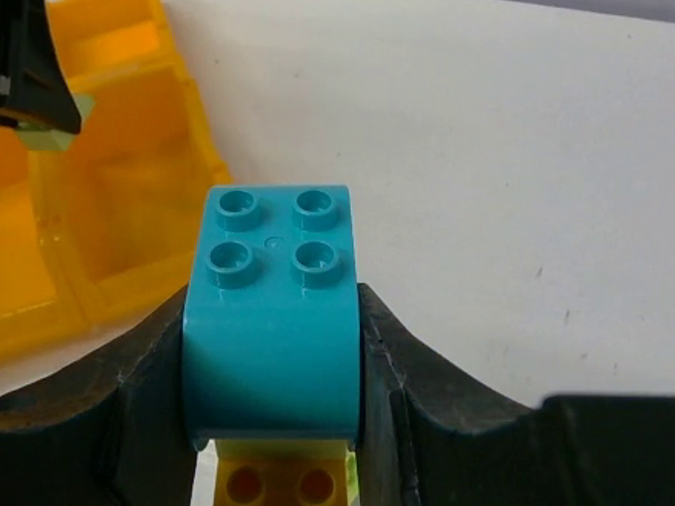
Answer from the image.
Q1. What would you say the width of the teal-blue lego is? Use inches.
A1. Somewhere near 1.3in.

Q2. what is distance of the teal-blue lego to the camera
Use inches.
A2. Its depth is about 4.2in.

